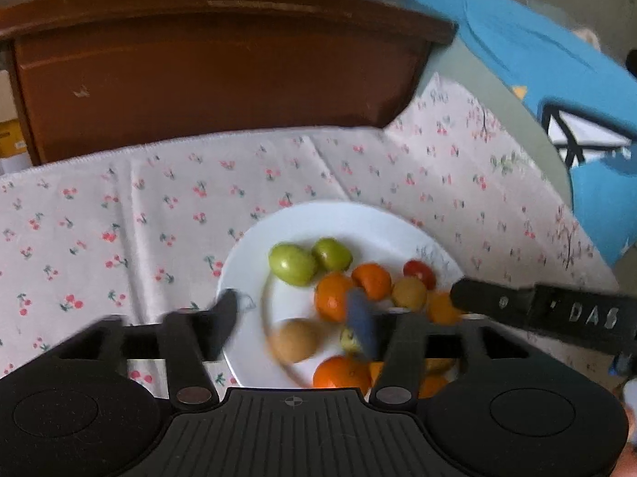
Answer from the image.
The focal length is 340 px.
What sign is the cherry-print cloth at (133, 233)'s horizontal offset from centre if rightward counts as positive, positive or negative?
Negative.

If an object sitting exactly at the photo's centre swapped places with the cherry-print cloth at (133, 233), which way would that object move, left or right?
Left.

